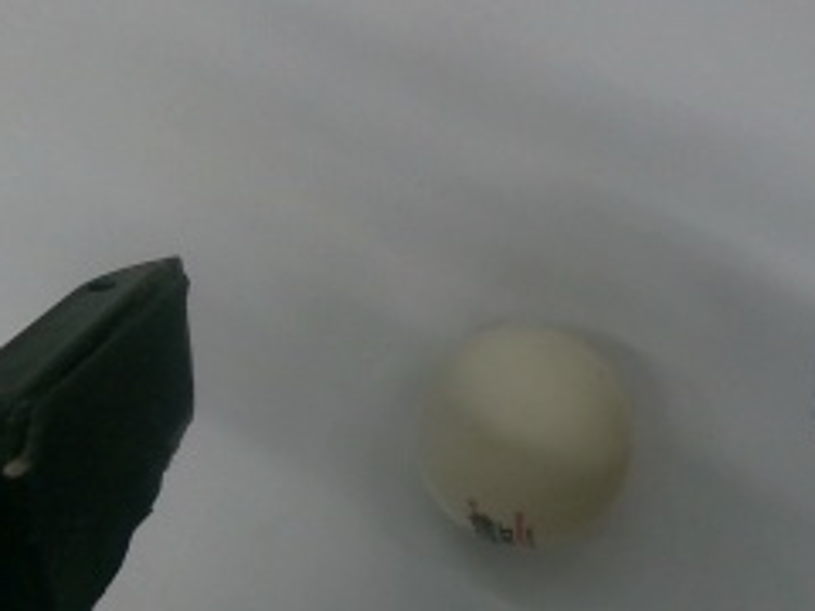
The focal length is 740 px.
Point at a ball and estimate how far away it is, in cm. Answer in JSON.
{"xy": [531, 432], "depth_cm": 12.4}
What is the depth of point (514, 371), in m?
0.127
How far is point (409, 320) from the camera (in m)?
0.168
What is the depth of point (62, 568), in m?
0.065
